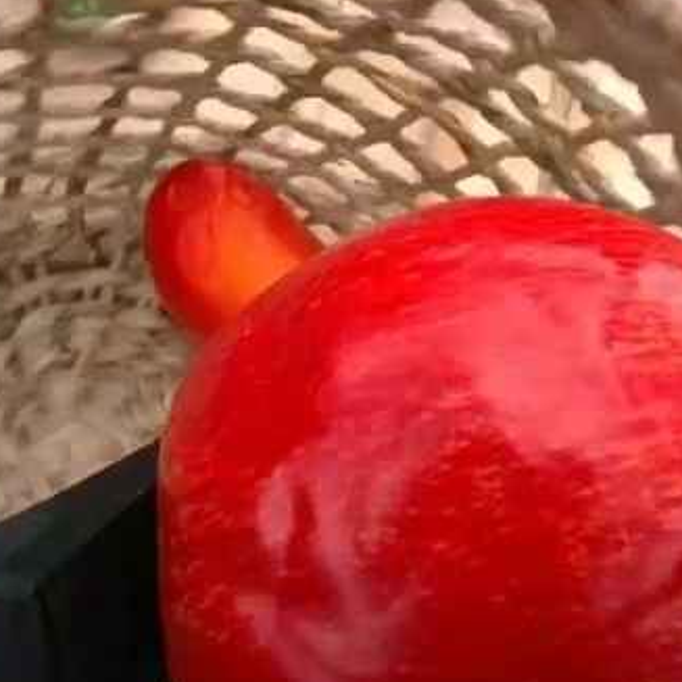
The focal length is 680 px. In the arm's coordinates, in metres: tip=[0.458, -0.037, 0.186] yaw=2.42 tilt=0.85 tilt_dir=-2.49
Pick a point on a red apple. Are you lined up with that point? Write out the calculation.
Red apple: at (509, 445)
Where the gripper would land if lowered vertically: (463, 436)
Error right in the picture ≈ -0.010 m, after correcting for the viewing angle (in raw pixels, the point is right of the landing spot)
Error up in the picture ≈ -0.016 m
Picture right, in the arm's axes = (cos(yaw), sin(yaw)) = (cos(2.42), sin(2.42)) = (-0.751, 0.661)
Picture up, in the arm's axes = (-sin(yaw), cos(yaw)) = (-0.661, -0.751)
Move = error right × picture right + error up × picture up = -0.010 × (-0.751, 0.661) + (-0.016) × (-0.661, -0.751) = (0.018, 0.005) m
New position = tip + move = (0.458, -0.037) + (0.018, 0.005) = (0.476, -0.032) m
Distance to move = √(0.018² + 0.005²) = 0.019 m
Lined up (within 0.02 m)? 0.019 < 0.02, so yes
